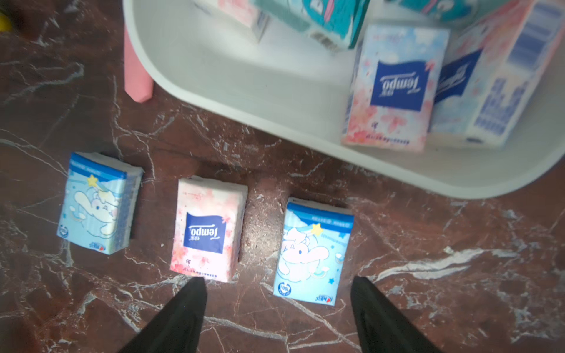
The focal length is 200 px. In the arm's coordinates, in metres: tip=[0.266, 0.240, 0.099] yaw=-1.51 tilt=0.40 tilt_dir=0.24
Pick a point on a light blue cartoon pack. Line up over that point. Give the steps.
Light blue cartoon pack: pixel (318, 226)
Spot straight below the gripper: (284, 237)
Gap right in the picture ≈ 0.027 m
Gap up in the picture ≈ 0.009 m
Picture right, in the arm's axes = (cos(yaw), sin(yaw)) = (cos(-1.51), sin(-1.51)) = (0.061, -0.998)
Picture up, in the arm's axes = (-sin(yaw), cos(yaw)) = (0.998, 0.061)
Move = gap right × picture right + gap up × picture up = 0.027 × (0.061, -0.998) + 0.009 × (0.998, 0.061) = (0.011, -0.026) m
New position = tip + move = (0.266, 0.240) + (0.011, -0.026) = (0.277, 0.214) m
Distance to move = √(0.011² + (-0.026)²) = 0.028 m
Lined up to begin with (within 0.02 m)? 0.028 ≥ 0.02, so no
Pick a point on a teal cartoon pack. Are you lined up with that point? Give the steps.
Teal cartoon pack: pixel (326, 20)
Spot straight below the gripper: (284, 237)
Gap right in the picture ≈ 0.026 m
Gap up in the picture ≈ 0.140 m
Picture right, in the arm's axes = (cos(yaw), sin(yaw)) = (cos(-1.51), sin(-1.51)) = (0.061, -0.998)
Picture up, in the arm's axes = (-sin(yaw), cos(yaw)) = (0.998, 0.061)
Move = gap right × picture right + gap up × picture up = 0.026 × (0.061, -0.998) + 0.140 × (0.998, 0.061) = (0.141, -0.017) m
New position = tip + move = (0.266, 0.240) + (0.141, -0.017) = (0.407, 0.223) m
Distance to move = √(0.141² + (-0.017)²) = 0.142 m
Lined up (within 0.02 m)? 0.142 ≥ 0.02, so no
